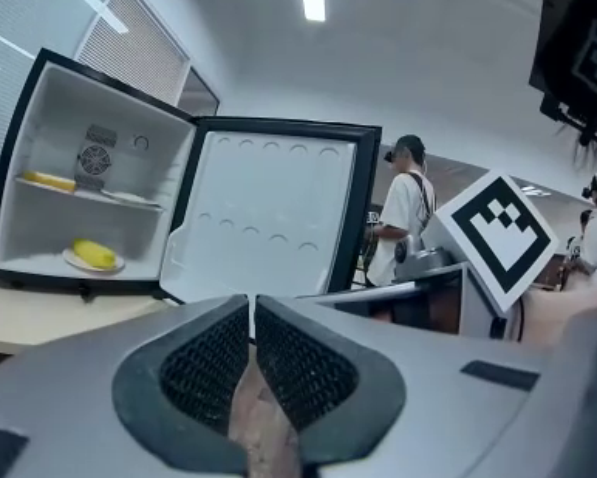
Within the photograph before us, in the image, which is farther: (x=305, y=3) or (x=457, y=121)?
(x=457, y=121)

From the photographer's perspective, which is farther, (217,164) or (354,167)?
(217,164)

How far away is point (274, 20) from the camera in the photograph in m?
2.158

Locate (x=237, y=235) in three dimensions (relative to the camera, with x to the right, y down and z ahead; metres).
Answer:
(-0.121, -0.004, 0.461)

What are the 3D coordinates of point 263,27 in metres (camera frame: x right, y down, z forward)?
(-0.347, -2.804, 2.276)

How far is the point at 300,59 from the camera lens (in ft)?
8.383

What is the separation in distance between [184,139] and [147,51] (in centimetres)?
167.2

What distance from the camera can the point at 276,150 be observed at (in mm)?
436

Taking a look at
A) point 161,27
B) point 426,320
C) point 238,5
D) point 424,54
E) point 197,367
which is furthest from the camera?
point 424,54

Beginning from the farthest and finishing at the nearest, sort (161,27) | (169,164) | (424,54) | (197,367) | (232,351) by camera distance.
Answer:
(424,54) > (161,27) > (169,164) > (232,351) > (197,367)

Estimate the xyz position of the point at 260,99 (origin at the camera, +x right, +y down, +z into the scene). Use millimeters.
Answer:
(-456, -1839, 2698)

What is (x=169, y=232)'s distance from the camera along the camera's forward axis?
0.509 m

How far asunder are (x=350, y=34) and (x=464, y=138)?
6.700 feet

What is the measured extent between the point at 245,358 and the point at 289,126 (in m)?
0.415

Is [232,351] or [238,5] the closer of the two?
[232,351]

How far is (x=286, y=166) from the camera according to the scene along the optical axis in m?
0.431

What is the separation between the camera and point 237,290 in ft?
1.497

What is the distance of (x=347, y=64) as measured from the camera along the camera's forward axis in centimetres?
252.2

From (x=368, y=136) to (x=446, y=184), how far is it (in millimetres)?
3608

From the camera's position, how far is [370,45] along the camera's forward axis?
2441 millimetres

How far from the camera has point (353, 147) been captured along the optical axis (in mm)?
393

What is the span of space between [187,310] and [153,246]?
556 millimetres

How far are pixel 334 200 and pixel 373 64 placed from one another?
3.141 meters
